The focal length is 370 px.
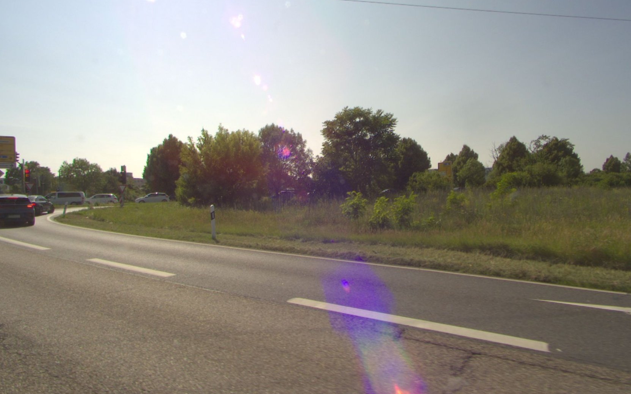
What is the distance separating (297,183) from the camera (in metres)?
38.0

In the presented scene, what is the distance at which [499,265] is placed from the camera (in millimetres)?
7936

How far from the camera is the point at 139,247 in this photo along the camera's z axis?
413 inches

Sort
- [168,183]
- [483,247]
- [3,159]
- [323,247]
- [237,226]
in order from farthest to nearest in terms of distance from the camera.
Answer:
[168,183] > [3,159] > [237,226] > [323,247] > [483,247]

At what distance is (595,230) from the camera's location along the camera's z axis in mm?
10186

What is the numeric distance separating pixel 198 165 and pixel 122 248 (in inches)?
967

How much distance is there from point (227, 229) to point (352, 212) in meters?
5.11

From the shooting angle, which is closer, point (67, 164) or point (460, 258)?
point (460, 258)

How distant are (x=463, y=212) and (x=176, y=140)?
179 ft

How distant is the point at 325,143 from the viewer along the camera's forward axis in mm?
41009

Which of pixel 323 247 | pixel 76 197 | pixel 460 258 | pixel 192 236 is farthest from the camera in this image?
pixel 76 197

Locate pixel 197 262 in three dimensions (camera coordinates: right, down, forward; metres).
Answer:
(-2.67, 1.41, 8.36)

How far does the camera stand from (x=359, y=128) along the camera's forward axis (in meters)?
37.1

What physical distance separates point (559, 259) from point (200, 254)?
8.45 m

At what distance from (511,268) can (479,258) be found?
1251 mm

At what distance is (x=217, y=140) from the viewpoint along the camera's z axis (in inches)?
1229

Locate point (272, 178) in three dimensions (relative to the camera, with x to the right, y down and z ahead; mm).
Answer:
(-4654, -1894, 39829)

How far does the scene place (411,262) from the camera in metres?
8.16

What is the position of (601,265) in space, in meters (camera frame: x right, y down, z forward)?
(6.12, 1.41, 8.07)

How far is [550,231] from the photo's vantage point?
10.8m

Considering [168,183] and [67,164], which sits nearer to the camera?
[168,183]

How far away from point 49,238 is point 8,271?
6.00 meters
